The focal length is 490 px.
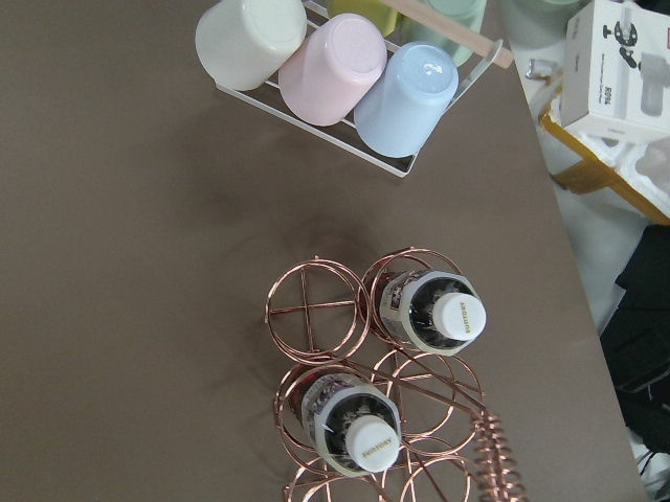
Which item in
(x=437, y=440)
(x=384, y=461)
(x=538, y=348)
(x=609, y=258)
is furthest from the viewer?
(x=609, y=258)

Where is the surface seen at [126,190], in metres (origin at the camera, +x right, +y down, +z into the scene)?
(-0.215, -0.065, 0.501)

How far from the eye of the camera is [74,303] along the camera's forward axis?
18.80 inches

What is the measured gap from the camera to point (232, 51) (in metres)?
0.41

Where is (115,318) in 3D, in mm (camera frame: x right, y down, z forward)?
(-218, 64, 482)

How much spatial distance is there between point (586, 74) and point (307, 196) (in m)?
0.35

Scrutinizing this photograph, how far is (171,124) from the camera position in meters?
0.52

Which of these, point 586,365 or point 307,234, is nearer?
point 307,234

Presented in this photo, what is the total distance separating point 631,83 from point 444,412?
16.83 inches

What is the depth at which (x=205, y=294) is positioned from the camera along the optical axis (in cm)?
50.1

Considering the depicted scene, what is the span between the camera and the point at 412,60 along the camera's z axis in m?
0.39

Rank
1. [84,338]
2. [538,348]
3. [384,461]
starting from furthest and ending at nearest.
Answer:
1. [538,348]
2. [84,338]
3. [384,461]

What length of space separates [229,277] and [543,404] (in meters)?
0.38

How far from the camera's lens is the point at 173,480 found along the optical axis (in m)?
0.47

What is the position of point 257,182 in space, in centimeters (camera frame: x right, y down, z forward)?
(-8.5, -7.7, 52.7)

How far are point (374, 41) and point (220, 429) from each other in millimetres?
389

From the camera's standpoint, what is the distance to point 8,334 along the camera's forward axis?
1.520ft

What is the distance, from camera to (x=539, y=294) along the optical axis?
0.57m

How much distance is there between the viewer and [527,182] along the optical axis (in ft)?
1.92

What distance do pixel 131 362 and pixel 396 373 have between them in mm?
271

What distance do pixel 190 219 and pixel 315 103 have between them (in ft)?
0.61

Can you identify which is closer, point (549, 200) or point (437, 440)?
point (437, 440)

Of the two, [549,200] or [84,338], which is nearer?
[84,338]
